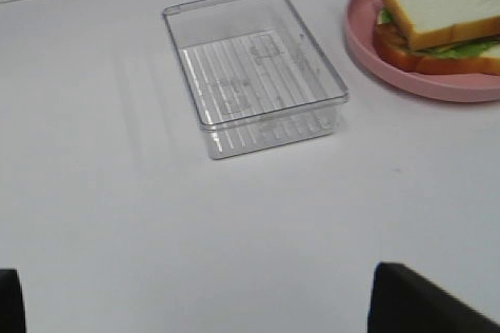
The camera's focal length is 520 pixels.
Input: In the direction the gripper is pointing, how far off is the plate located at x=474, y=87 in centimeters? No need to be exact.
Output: 36 cm
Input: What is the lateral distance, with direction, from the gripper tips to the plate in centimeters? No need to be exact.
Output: Right by 26 cm
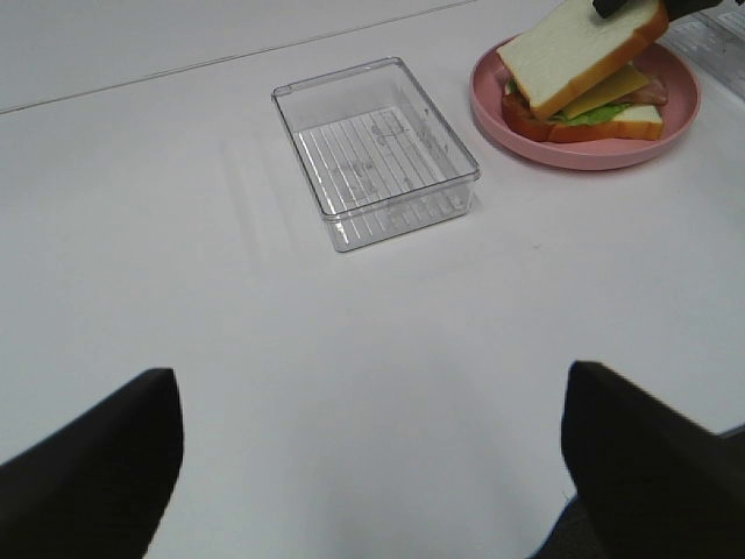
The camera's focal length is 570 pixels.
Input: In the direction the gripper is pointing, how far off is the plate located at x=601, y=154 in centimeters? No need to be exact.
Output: 39 cm
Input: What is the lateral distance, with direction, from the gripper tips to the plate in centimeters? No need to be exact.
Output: Right by 20 cm
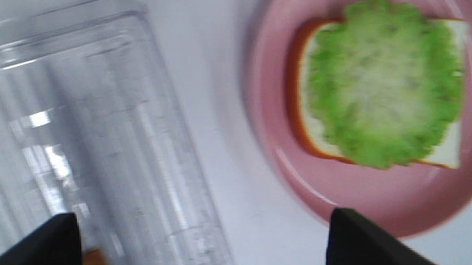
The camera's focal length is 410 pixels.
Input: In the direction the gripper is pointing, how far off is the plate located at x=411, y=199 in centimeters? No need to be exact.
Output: 18 cm
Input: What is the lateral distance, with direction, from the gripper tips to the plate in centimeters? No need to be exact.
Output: Right by 16 cm
